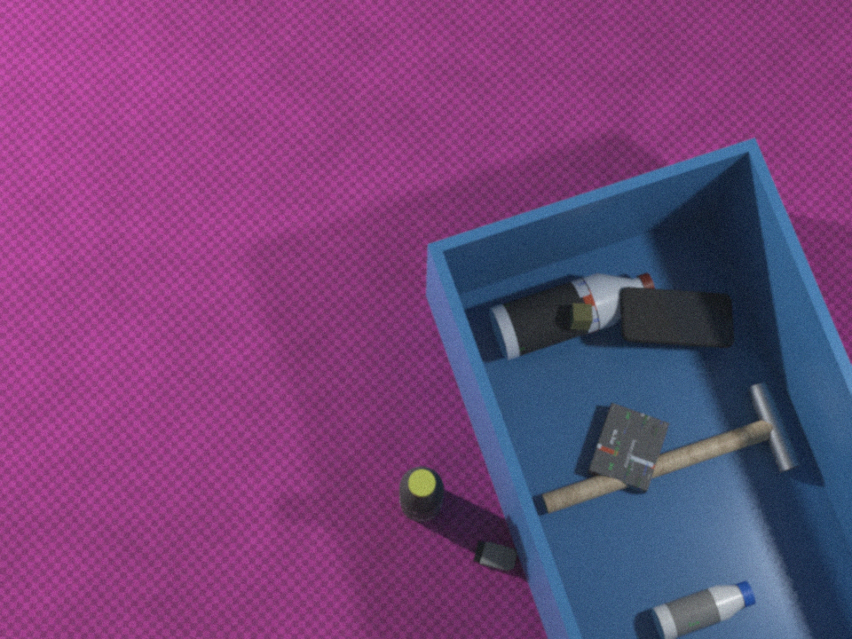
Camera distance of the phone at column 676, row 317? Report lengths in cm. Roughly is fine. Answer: 182 centimeters
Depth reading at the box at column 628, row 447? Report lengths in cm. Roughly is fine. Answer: 182 centimeters
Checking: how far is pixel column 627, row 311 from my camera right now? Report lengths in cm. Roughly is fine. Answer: 181 centimeters
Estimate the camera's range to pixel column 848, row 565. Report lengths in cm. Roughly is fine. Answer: 181 centimeters
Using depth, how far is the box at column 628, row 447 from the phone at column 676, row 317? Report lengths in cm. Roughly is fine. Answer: 17 centimeters
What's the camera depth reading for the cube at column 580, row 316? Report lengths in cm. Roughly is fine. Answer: 179 centimeters
